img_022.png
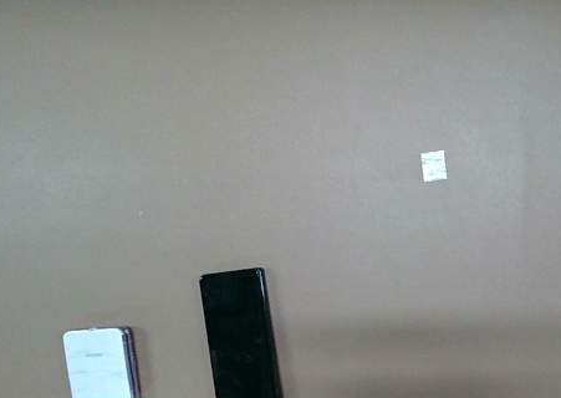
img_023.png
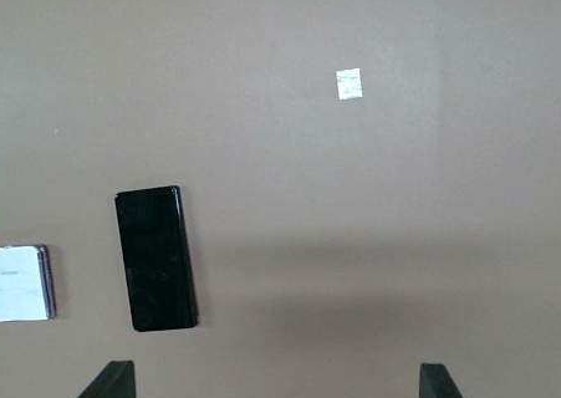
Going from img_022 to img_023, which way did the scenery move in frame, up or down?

up

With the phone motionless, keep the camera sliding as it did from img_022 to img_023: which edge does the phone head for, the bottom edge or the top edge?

the top edge

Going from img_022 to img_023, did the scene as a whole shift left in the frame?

yes

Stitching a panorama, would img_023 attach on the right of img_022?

yes

